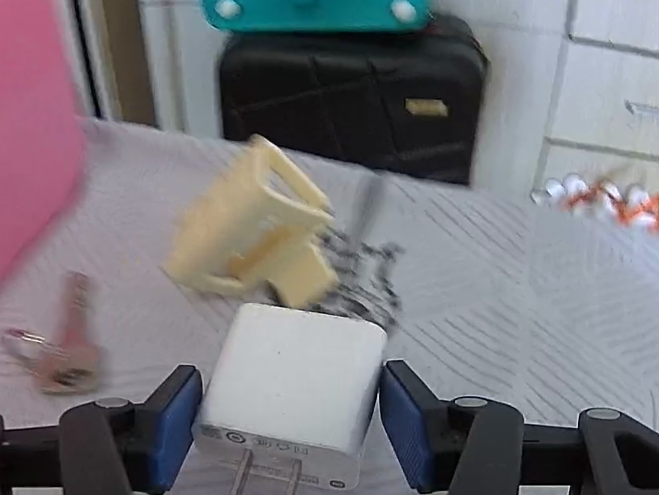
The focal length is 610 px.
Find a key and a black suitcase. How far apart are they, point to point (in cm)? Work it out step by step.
Key: at (64, 342), depth ≈ 21.2 cm
Black suitcase: at (351, 96), depth ≈ 74.8 cm
Difference across the image ≈ 27.6 cm
Depth difference = 74.8 − 21.2 = 53.6 cm
Distance = √(difference across the image² + depth difference²) = √(27.6² + 53.6²) = 60.3 cm
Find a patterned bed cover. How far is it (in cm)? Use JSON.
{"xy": [540, 296], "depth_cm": 22.5}
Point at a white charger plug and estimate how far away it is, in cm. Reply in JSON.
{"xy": [298, 379], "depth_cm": 13.1}
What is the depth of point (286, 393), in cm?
12.9
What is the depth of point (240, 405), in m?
0.127
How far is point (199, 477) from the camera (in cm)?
17.0
